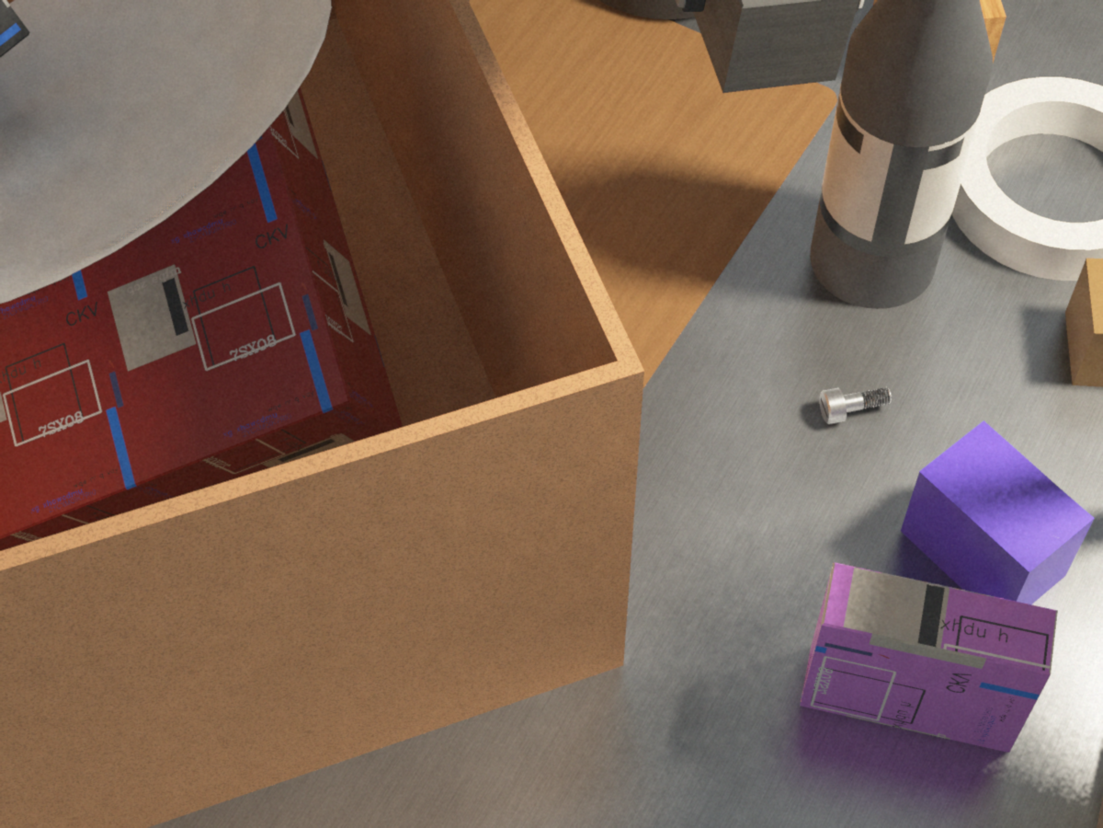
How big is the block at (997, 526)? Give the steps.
Real span ~ 7.8 cm
Endpoints: (927, 464), (1059, 581)
Apparent span = sqrt((1059 - 927)**2 + (581 - 464)**2) = 176 px
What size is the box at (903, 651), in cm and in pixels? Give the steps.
Real span ~ 8.7 cm
Endpoints: (815, 632), (1045, 684)
Apparent span = sqrt((1045 - 815)**2 + (684 - 632)**2) = 236 px
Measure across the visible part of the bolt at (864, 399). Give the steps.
Real span ~ 3.3 cm
Endpoints: (820, 408), (890, 395)
Apparent span = sqrt((890 - 820)**2 + (408 - 395)**2) = 71 px
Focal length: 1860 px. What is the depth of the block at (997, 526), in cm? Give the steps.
Depth = focal length * real span / apparent span = 1860 * 7.8 / 176 = 82.4 cm
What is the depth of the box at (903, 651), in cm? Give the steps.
Depth = focal length * real span / apparent span = 1860 * 8.7 / 236 = 68.6 cm
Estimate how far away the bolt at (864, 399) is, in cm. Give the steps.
Depth = focal length * real span / apparent span = 1860 * 3.3 / 71 = 86.5 cm
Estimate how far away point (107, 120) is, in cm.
71.8
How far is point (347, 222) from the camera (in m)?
0.900
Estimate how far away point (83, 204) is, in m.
0.680
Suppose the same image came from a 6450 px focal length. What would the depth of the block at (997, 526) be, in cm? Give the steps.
Depth = focal length * real span / apparent span = 6450 * 7.8 / 176 = 285.9 cm
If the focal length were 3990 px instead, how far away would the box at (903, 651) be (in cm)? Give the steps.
Depth = focal length * real span / apparent span = 3990 * 8.7 / 236 = 147.1 cm
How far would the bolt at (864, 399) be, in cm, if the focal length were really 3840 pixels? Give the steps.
Depth = focal length * real span / apparent span = 3840 * 3.3 / 71 = 178.5 cm
